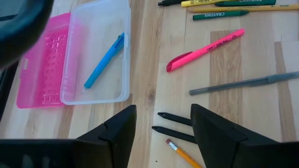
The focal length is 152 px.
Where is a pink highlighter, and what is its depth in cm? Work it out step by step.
Pixel: (205, 48)
Opposite edges: (166, 68), (243, 29)
Span in the image = sqrt((243 - 166)^2 + (68 - 29)^2) = 86 px
True span: about 13.6 cm
Distance = focal length * true span / span in the image = 152 * 13.6 / 86 = 24.0 cm
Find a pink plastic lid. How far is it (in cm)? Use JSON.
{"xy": [42, 63], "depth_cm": 37.1}
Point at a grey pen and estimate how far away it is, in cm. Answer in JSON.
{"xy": [243, 83], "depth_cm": 22.3}
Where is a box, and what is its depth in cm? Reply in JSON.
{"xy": [100, 28], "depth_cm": 34.1}
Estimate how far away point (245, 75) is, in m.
0.227
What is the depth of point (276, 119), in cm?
20.2
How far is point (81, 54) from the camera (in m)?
0.333
